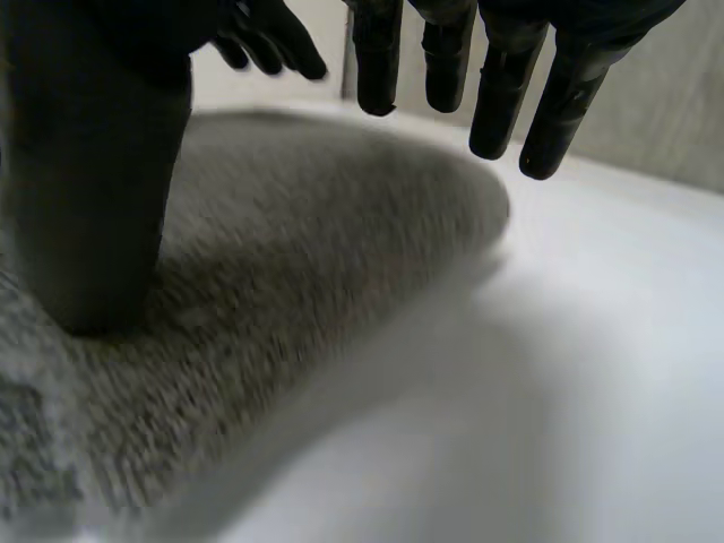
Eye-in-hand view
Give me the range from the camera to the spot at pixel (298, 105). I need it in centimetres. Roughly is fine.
77

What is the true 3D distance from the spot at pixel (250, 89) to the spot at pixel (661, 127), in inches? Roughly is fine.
24

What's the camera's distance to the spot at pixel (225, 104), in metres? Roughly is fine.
0.72

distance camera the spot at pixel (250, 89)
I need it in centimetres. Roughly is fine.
74

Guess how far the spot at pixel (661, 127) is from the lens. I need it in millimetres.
528

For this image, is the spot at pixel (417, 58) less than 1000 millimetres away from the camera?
Yes.

